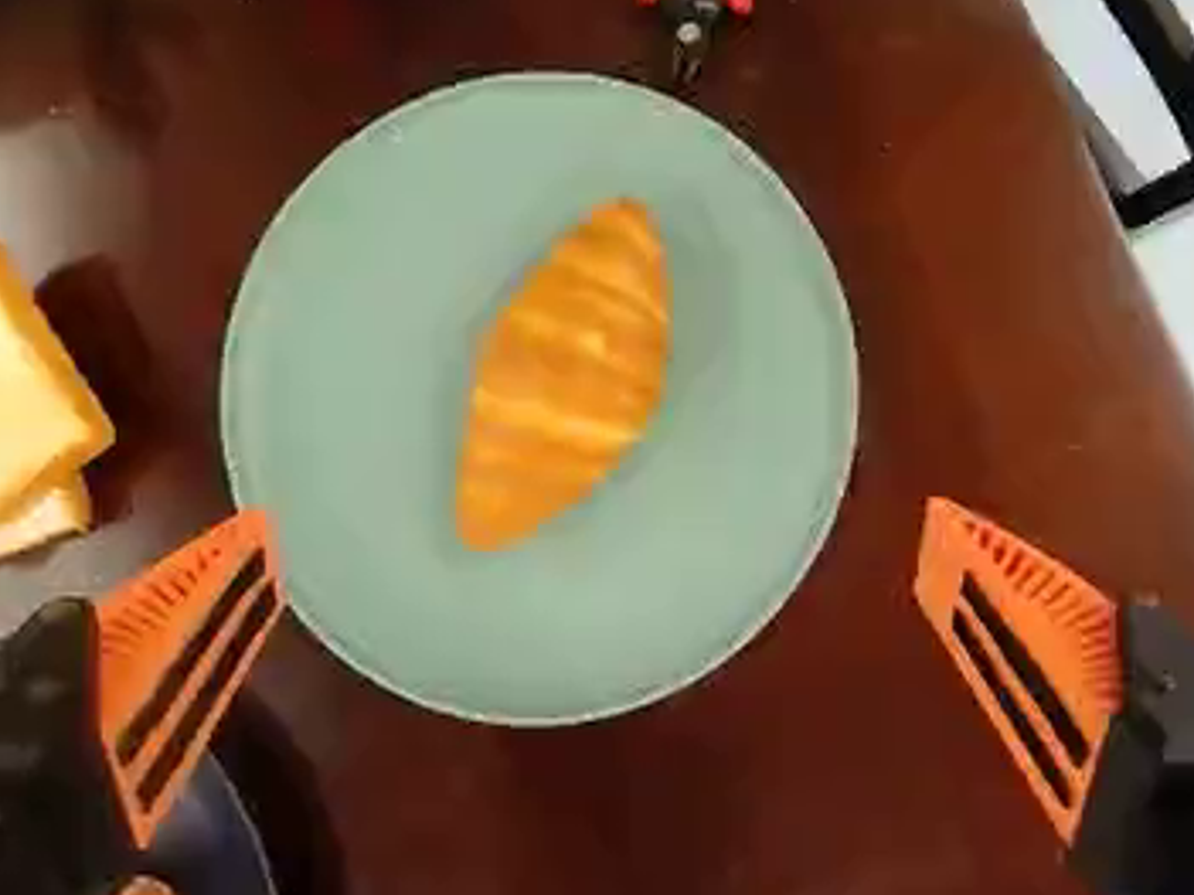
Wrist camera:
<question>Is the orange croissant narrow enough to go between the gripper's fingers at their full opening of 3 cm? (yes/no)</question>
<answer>No</answer>
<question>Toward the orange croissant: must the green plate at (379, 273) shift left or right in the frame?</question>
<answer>Right</answer>
